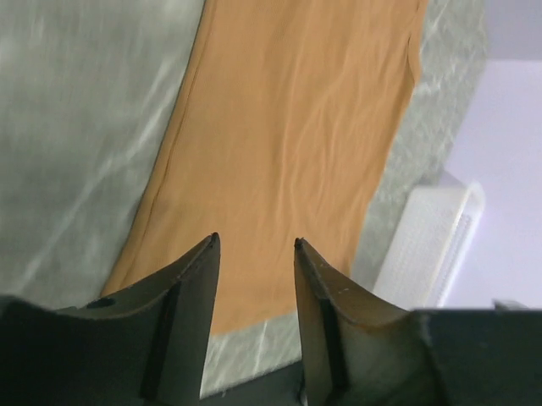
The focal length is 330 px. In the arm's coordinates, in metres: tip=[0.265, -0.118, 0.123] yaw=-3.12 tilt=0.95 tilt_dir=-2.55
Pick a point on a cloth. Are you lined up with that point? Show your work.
Cloth: at (296, 89)
Spot straight below the gripper: (129, 183)
Offset right in the image ≈ 0.169 m
Offset up in the image ≈ 0.048 m
Image right, in the arm's axes = (cos(yaw), sin(yaw)) = (cos(-3.12), sin(-3.12)) = (-1.000, -0.022)
Image up, in the arm's axes = (-sin(yaw), cos(yaw)) = (0.022, -1.000)
Move = offset right × image right + offset up × image up = 0.169 × (-1.000, -0.022) + 0.048 × (0.022, -1.000) = (-0.168, -0.052) m
Goal = tip + move = (0.265, -0.118) + (-0.168, -0.052) = (0.097, -0.170) m
Length of the move = √((-0.168)² + (-0.052)²) = 0.176 m
Lined up (within 0.02 m)? 0.176 ≥ 0.02, so no
